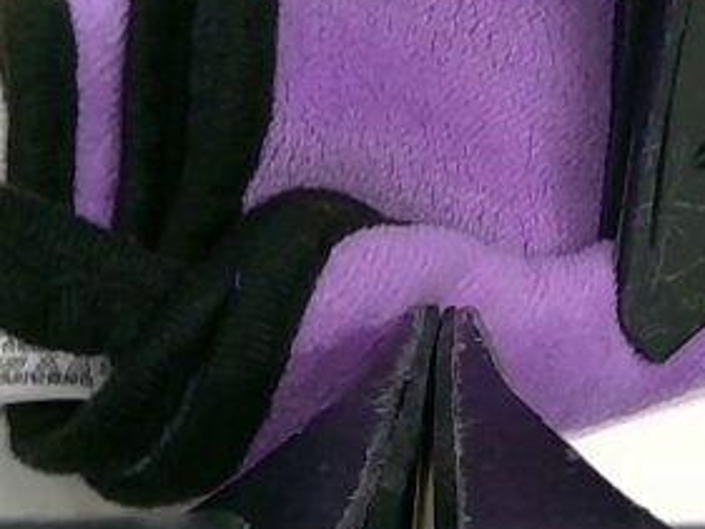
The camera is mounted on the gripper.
Q: Is the surface at column 603, row 164 nearer to the camera than the surface at column 352, row 362, or the other way round? Answer in JSON.
A: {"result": "surface at column 352, row 362"}
Q: Find the depth of the surface at column 337, row 156. I need it in inches. Answer in JSON.
A: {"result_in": 6.3}
Q: How far back from the lens is the surface at column 646, row 299 (inches)? Answer in JSON.
A: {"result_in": 6.5}
Q: What's the spatial distance between the surface at column 1, row 417 and the surface at column 352, row 362 (inches)? Answer in JSON.
A: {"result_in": 2.2}
